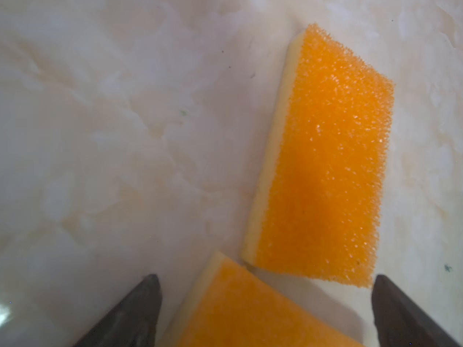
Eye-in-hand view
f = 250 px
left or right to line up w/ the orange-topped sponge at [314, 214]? Right.
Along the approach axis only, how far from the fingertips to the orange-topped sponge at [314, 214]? 30 mm.
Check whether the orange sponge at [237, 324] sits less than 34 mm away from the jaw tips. Yes.
